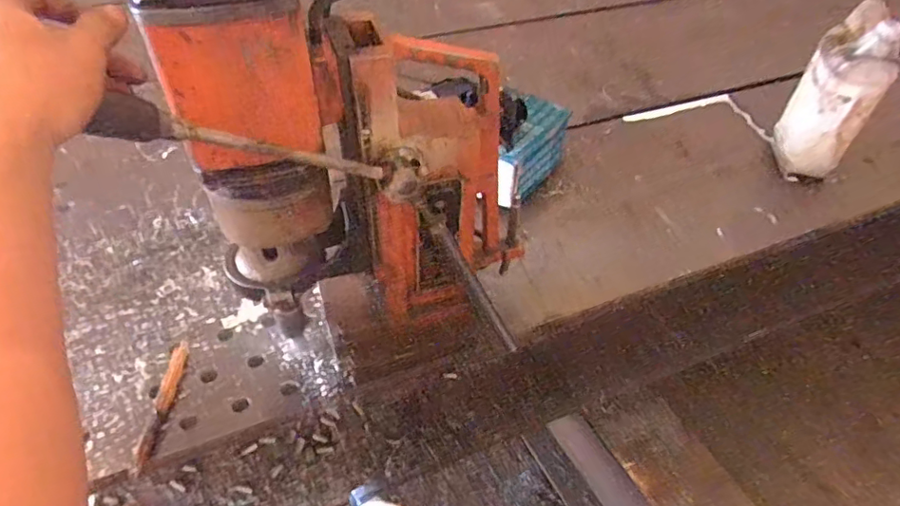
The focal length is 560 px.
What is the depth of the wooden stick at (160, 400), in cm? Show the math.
Edge pixels: (186, 341), (137, 475)
Real size ≈ 20.5 cm
Size in pixels = sqrt((186 - 137)^2 + (475 - 341)^2) = 143 px
Distance from the camera = focal length * real size / size in pixels = 560 * 20.5 / 143 = 80.3 cm
